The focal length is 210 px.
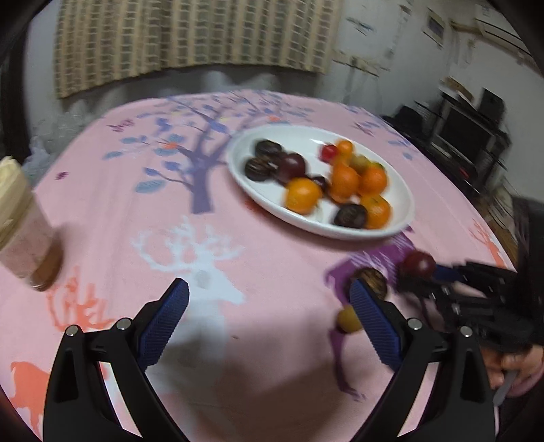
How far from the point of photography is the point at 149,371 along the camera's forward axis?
10.2cm

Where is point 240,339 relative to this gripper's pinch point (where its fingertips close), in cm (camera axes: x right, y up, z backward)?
(-2.0, -4.9, -0.5)

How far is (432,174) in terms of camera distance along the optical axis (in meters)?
0.368

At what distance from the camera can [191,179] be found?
24.9cm

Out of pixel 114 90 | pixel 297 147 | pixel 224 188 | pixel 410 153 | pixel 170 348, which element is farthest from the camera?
pixel 114 90

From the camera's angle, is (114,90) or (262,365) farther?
(114,90)

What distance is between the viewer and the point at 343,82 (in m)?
0.965

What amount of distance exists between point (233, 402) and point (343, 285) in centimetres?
13.4

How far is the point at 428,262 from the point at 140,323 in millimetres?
226

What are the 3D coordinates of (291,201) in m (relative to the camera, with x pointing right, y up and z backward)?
(0.022, 0.022, -0.204)

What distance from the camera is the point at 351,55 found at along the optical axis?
84.2 centimetres

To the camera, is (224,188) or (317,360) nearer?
(317,360)

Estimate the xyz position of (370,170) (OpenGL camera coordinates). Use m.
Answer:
(0.129, 0.068, -0.239)

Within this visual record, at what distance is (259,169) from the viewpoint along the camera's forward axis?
240 mm

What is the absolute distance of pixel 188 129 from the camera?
0.348 metres

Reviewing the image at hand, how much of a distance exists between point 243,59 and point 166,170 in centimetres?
83.6

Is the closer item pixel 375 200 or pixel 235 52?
pixel 375 200

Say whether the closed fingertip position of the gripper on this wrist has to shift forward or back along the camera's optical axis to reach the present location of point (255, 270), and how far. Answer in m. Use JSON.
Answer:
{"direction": "forward", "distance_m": 0.046}

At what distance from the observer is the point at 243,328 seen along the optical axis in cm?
14.2

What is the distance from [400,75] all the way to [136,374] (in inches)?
64.90

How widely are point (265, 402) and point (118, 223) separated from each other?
0.217 metres

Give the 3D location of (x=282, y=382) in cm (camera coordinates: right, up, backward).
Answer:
(0.9, -11.0, -11.5)

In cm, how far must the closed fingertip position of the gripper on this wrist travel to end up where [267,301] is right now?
3.9

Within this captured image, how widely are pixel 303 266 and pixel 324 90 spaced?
1179 mm

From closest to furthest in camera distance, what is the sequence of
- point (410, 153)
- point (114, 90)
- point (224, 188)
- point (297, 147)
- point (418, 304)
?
point (418, 304), point (224, 188), point (297, 147), point (410, 153), point (114, 90)

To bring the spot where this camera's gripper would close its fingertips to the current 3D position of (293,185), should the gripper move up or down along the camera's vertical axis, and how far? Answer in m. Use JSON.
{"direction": "up", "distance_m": 0.073}

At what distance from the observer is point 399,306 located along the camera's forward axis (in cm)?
16.4
